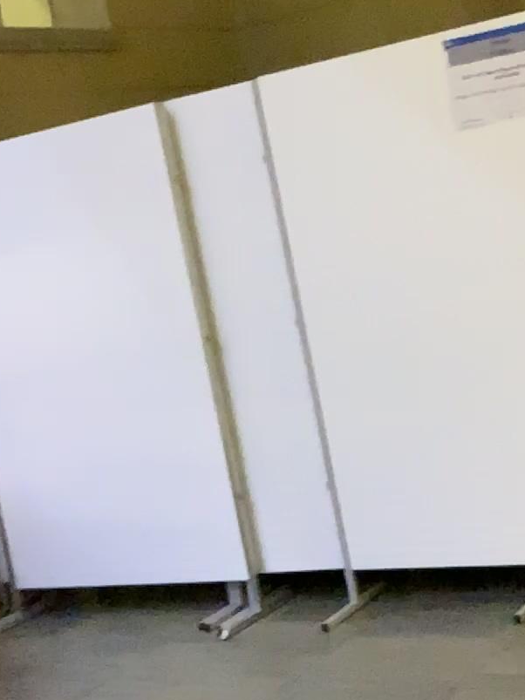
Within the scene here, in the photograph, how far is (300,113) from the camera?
481 centimetres

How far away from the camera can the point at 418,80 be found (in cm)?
455

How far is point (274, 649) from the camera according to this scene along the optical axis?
4.77 m

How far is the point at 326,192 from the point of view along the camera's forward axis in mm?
4810

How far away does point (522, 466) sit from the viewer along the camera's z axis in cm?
461
